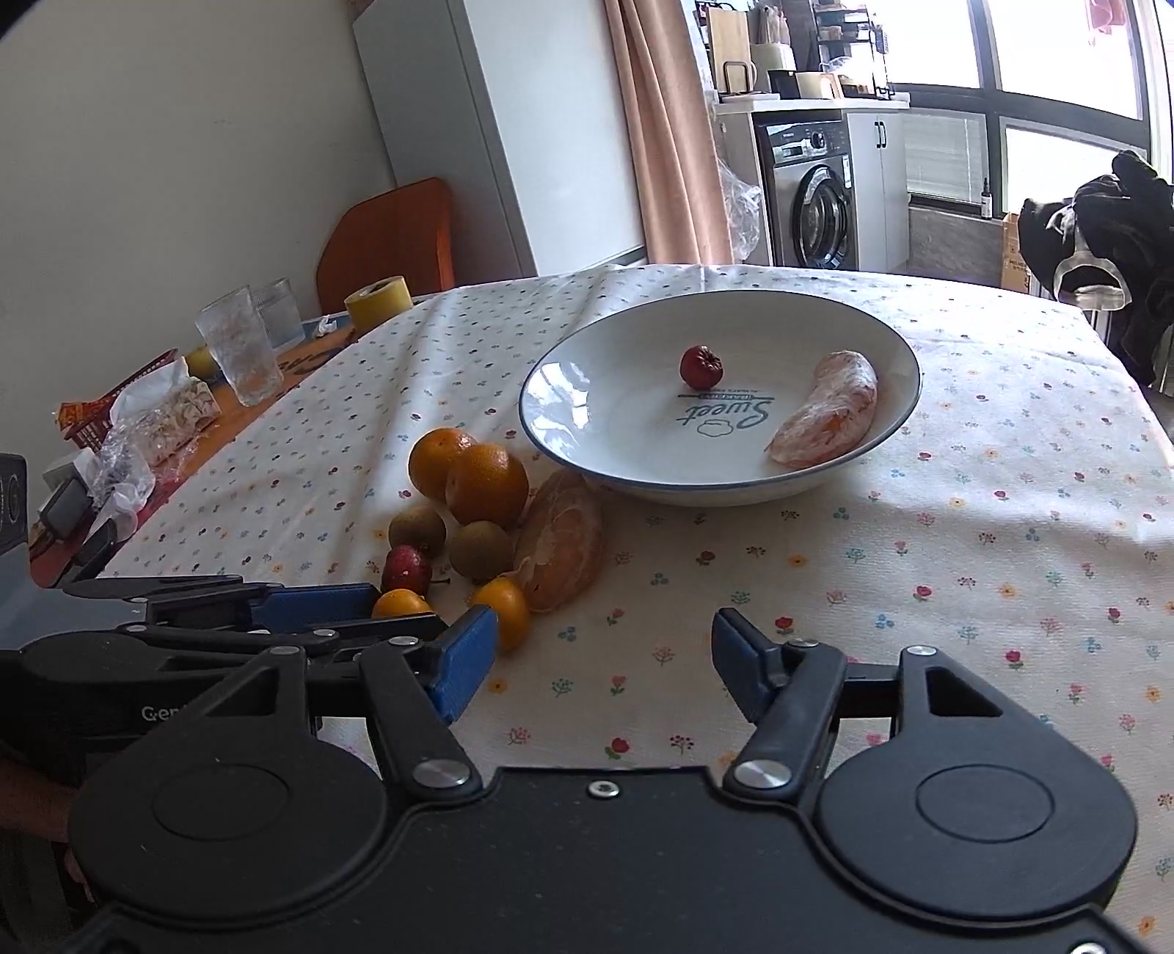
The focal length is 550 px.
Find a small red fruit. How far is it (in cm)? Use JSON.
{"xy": [703, 369], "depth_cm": 30.4}
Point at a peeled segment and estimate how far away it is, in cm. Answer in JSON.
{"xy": [560, 541], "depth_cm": 22.0}
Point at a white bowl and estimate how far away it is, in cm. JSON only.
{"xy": [609, 405], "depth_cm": 31.7}
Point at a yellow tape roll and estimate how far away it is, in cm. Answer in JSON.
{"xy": [385, 299], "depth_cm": 59.0}
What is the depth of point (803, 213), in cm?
158.4
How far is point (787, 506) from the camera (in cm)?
23.3
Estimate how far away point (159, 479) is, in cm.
43.2
